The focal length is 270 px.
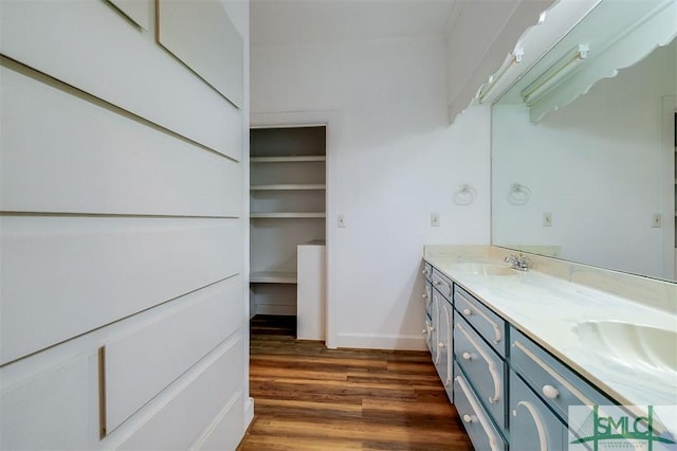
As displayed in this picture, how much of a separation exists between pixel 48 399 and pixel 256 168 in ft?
9.47

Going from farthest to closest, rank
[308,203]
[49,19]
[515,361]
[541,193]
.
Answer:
1. [308,203]
2. [541,193]
3. [515,361]
4. [49,19]

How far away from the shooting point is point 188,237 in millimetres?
996

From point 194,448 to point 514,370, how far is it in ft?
3.96

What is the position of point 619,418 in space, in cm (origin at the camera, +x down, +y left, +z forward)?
(38, -55, 53)

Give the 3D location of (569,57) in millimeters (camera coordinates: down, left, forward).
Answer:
(-934, -1288, 1498)

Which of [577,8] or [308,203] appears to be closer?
[577,8]

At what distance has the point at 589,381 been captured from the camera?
0.59 metres

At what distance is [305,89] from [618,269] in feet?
8.09

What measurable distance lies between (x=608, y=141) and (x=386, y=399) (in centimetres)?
189

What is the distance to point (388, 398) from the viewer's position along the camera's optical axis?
175cm

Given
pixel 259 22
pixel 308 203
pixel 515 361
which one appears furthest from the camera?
pixel 308 203

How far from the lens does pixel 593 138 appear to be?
141cm

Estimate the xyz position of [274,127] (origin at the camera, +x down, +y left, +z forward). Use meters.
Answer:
(-0.92, 0.60, 2.54)

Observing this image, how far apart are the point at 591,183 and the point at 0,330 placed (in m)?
2.22

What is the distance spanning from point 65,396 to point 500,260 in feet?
7.97

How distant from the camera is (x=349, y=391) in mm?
1827

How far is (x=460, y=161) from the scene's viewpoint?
2359 millimetres

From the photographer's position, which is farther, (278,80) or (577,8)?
(278,80)

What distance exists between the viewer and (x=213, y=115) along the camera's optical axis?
1.15 m

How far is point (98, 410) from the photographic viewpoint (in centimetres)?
66

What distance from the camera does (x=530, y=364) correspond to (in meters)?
0.80
